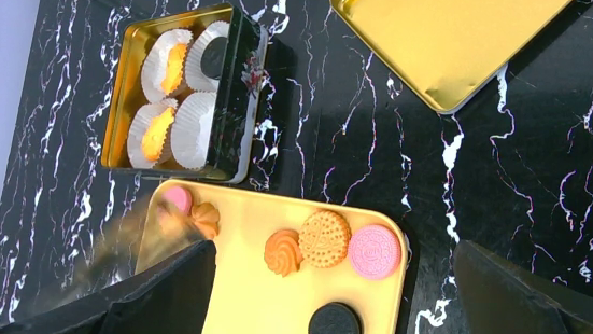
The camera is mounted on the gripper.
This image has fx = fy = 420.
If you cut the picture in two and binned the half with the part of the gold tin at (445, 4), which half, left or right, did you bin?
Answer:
right
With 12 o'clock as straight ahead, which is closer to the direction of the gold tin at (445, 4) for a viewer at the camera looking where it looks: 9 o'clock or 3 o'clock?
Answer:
3 o'clock
